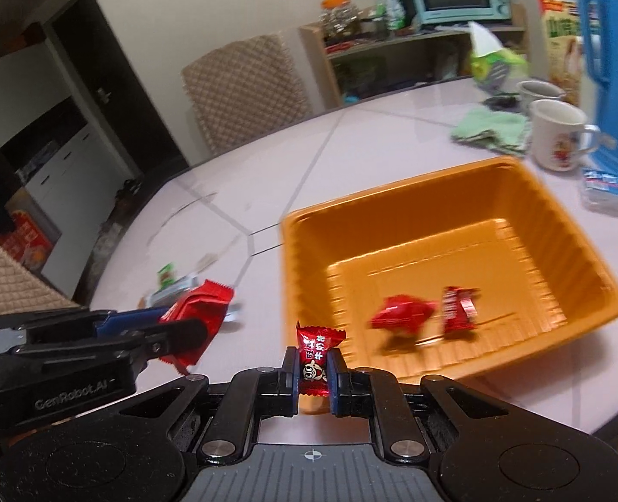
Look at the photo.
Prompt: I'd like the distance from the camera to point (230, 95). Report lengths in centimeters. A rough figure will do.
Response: Depth: 115 cm.

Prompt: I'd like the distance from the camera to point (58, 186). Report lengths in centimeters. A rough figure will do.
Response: Depth: 193 cm.

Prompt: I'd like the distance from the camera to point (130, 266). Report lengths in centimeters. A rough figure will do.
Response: Depth: 52 cm.

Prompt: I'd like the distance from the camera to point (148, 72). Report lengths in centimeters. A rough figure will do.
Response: Depth: 119 cm.

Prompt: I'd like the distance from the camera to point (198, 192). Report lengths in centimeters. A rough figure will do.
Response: Depth: 62 cm.

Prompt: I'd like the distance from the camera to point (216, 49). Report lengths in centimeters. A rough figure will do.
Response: Depth: 104 cm.

